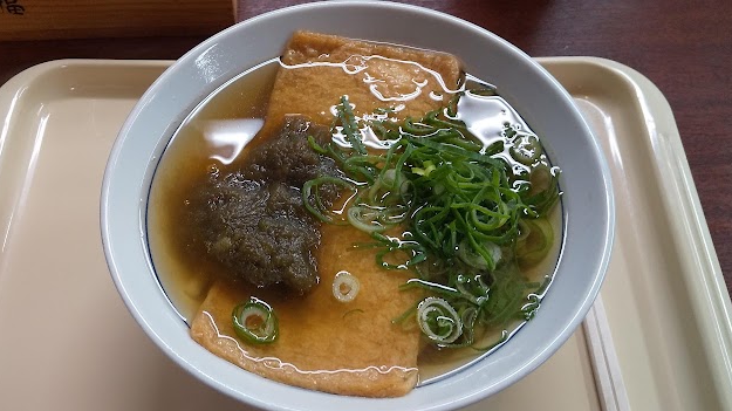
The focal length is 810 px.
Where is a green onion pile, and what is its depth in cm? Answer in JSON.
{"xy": [445, 217], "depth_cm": 26.3}
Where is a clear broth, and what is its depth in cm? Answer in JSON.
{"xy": [227, 144], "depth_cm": 29.9}
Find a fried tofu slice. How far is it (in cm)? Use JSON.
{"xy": [325, 320], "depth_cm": 26.5}
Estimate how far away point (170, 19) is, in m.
0.355
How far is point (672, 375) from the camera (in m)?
0.275
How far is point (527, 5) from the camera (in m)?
0.377
